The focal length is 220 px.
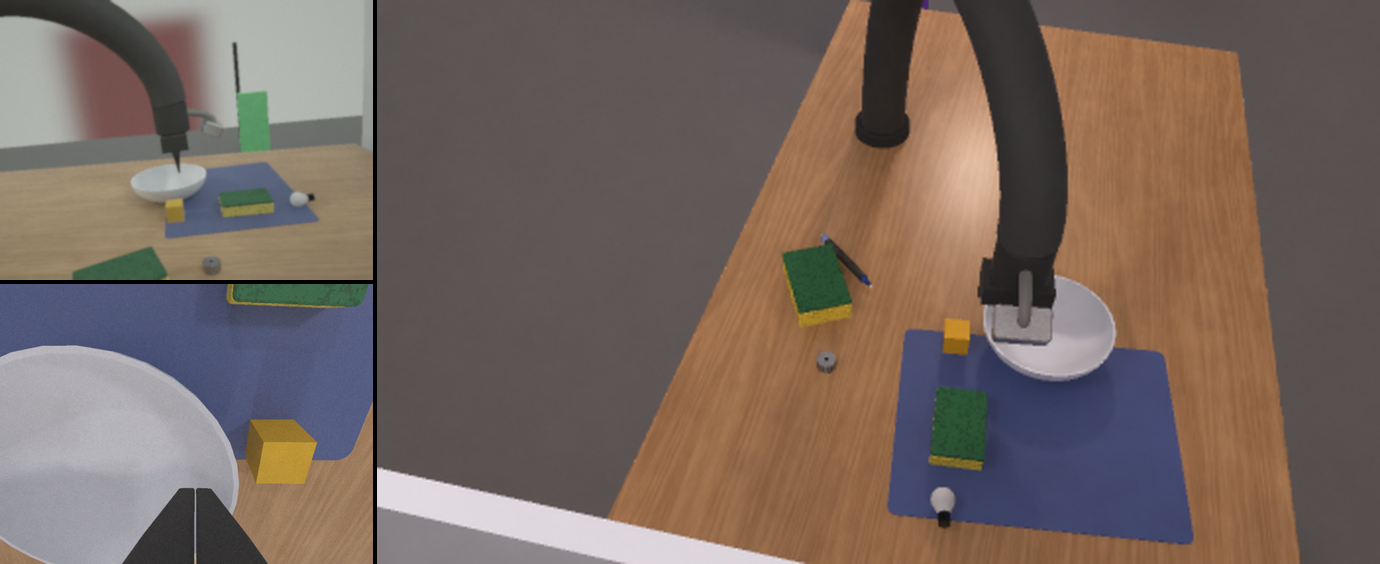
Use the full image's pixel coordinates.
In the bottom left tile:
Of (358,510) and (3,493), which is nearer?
(3,493)

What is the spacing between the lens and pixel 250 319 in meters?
0.13

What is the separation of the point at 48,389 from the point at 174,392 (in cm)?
7.7

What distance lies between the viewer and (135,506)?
18.3cm

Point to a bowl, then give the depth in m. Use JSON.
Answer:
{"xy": [99, 452], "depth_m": 0.164}

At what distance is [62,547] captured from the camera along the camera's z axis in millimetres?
166

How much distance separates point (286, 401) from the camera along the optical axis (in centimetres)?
14.9

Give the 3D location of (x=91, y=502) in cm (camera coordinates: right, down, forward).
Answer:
(-7.9, 6.6, 18.1)

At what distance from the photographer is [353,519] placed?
0.20 metres

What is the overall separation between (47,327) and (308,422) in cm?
18.1

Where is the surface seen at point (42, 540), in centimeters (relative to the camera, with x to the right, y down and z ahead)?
(-10.7, 8.6, 16.1)

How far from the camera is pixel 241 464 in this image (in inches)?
6.89

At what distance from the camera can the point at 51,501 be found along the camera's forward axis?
0.557ft

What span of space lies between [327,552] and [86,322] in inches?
11.65

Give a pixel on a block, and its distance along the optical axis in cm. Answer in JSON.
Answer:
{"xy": [278, 451], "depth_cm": 13.0}

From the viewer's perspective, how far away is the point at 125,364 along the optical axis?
0.11 metres

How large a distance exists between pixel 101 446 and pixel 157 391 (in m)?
0.07

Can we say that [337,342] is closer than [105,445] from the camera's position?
Yes

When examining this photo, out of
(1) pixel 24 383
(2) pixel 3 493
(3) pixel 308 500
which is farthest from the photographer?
(3) pixel 308 500
